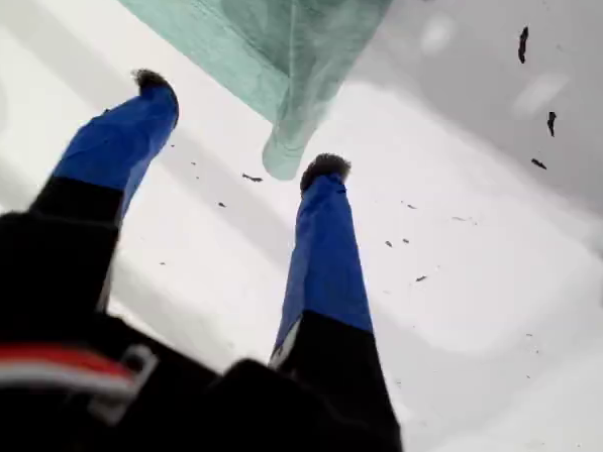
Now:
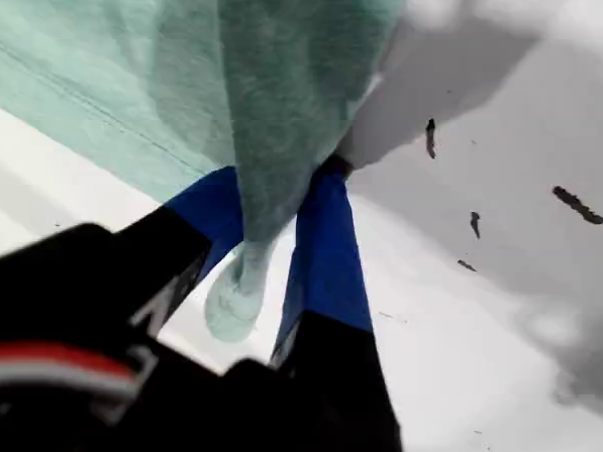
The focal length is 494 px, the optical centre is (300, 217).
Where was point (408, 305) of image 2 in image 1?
[477, 209]
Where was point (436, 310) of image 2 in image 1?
[503, 213]
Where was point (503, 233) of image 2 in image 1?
[575, 133]
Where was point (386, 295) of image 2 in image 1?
[458, 199]
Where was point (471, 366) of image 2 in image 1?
[527, 270]
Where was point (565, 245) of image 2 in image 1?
out of view
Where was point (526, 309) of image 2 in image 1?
[587, 208]
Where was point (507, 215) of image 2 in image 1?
[581, 115]
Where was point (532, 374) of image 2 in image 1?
[584, 275]
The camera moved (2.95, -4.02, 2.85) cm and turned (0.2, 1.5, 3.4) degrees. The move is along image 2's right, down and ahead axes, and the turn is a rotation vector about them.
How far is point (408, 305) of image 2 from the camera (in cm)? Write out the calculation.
Match in image 1: (477, 209)
Lens distortion: small
With the camera's turn undone = (477, 209) rotated by (-0.2, -1.5, -3.4) degrees = (462, 201)
Shift in y = 201 − 305 = -104 px
Pixels from centre = 201 − 217 = -16 px
Depth = (focal length × move down − pixels from centre × move ahead) / shift = (494 × (-4.02) − (-16) × 2.85) / (-104) = (-1985.88 − (-45.6)) / (-104) = -1940.28 / (-104) = 18.7 cm
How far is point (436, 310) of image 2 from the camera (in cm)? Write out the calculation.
Match in image 1: (503, 213)
Lens distortion: small
With the camera's turn undone = (503, 213) rotated by (-0.2, -1.5, -3.4) degrees = (488, 203)
Shift in y = 203 − 310 = -107 px
Pixels from centre = 203 − 217 = -14 px
Depth = (focal length × move down − pixels from centre × move ahead) / shift = (494 × (-4.02) − (-14) × 2.85) / (-107) = (-1985.88 − (-39.9)) / (-107) = -1945.98 / (-107) = 18.2 cm
